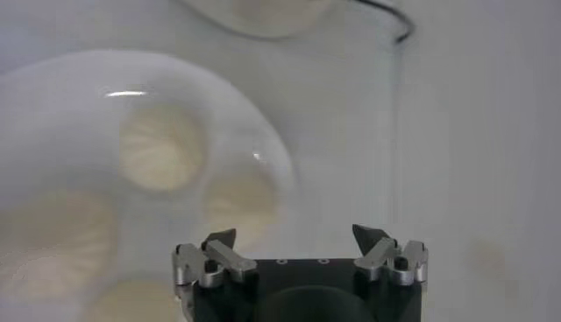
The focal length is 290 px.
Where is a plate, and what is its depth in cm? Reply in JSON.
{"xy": [53, 88], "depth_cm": 22.8}
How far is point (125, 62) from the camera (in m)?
0.252
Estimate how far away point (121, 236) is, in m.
0.259
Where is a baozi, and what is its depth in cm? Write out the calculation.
Pixel: (159, 150)
Endpoints: (162, 103), (162, 191)
Apparent span = 191 − 103 = 88 px
Actual span ≈ 8.5 cm
Depth = focal length × actual span ÷ apparent span = 290 × 8.5 ÷ 88 = 28.0 cm
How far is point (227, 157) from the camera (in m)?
0.315
